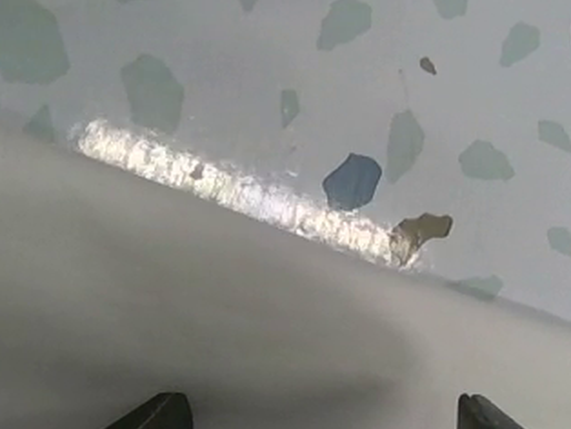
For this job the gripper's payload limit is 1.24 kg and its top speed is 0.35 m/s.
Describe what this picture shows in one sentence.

A pale speckled surface with irregular coloured patches meets a smooth greyish-cream area, with a bright shiny strip along their border and two dark gripper tips at the bottom.

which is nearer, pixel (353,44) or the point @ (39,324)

point @ (39,324)

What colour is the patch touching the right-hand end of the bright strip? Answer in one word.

Brown

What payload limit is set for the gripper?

The gripper's payload limit is 1.24 kg.

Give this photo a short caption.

Shiny strip on a speckled surface

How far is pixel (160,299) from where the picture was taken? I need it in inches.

5.9

